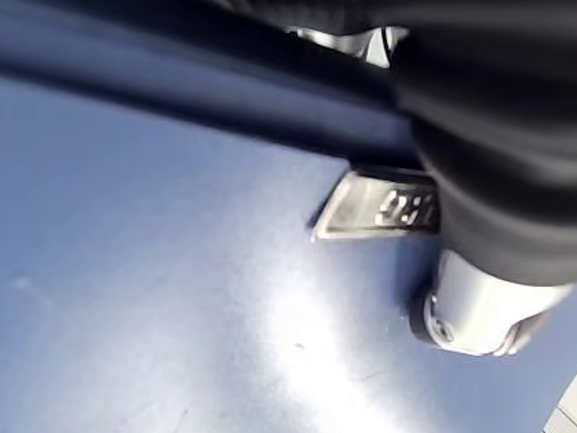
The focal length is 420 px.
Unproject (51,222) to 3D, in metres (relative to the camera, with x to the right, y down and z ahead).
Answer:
(-0.032, 0.001, 0.058)

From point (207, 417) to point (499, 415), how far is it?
114mm

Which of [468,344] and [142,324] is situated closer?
[142,324]

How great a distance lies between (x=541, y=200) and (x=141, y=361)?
0.071m

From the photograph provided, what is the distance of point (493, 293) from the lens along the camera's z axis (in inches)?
3.20

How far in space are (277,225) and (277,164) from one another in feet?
0.035

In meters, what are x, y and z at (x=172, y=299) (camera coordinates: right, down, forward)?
(-0.019, 0.014, 0.069)

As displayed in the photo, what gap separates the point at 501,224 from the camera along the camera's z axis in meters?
0.071

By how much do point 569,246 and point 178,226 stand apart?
0.212 feet

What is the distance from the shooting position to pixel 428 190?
0.084m

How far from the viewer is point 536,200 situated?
66 mm

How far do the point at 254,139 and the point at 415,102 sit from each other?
2.7 cm

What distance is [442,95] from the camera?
6.2 cm

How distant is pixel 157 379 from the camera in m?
0.073

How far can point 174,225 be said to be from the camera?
0.064 m

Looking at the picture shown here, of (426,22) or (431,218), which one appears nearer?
(426,22)

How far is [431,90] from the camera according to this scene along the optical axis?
0.063 metres

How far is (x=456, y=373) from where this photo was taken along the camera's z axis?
0.118 metres

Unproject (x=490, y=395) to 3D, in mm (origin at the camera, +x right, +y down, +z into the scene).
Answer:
(68, 60, 133)

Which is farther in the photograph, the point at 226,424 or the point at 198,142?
the point at 226,424

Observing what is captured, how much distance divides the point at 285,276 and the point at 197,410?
3.2cm
